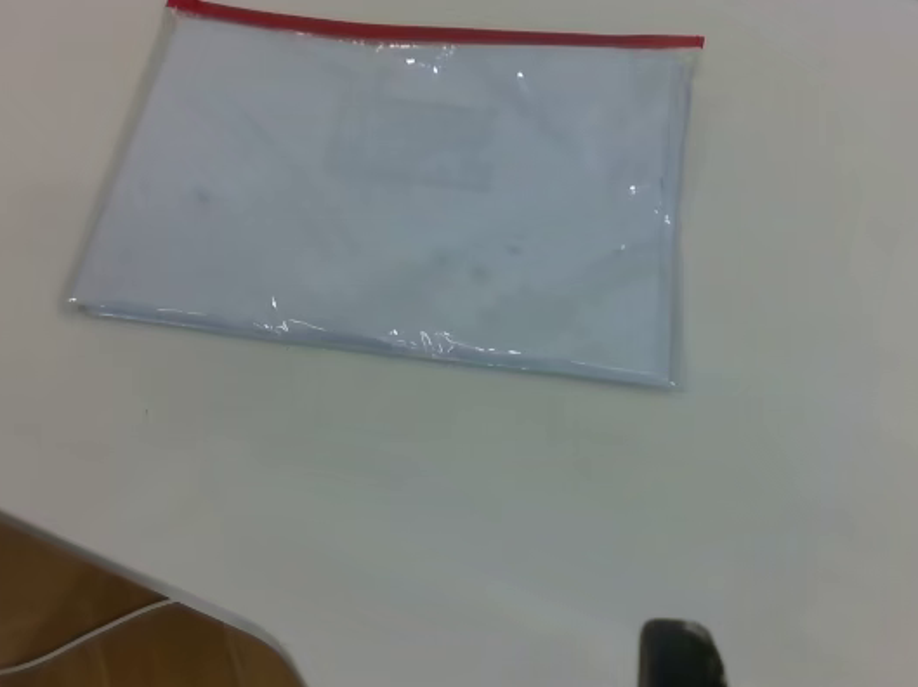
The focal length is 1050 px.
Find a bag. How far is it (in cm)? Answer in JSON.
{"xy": [406, 195], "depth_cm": 58.9}
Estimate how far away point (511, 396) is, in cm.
52.9
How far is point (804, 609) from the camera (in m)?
0.48
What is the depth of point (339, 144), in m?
0.60
